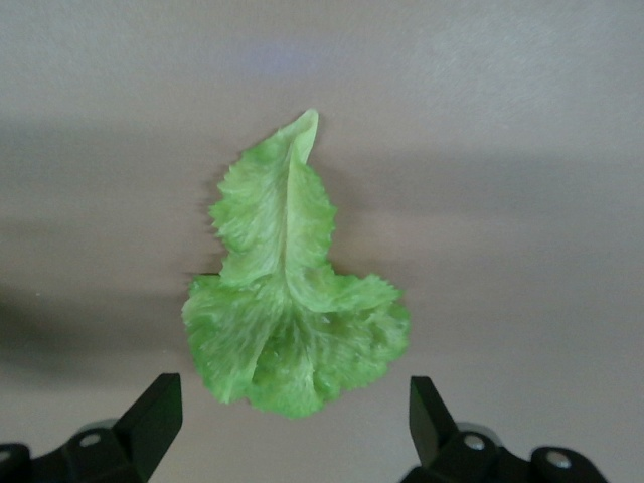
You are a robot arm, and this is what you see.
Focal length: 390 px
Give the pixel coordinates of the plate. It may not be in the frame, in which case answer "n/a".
n/a
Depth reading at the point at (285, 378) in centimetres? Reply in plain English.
Seen from the camera, the point at (285, 378) lies at a depth of 21.9 centimetres.
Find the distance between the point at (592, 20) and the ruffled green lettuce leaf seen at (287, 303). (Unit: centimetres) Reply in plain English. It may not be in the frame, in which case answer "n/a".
The 3D distance between the point at (592, 20) and the ruffled green lettuce leaf seen at (287, 303) comes to 20.0 centimetres.
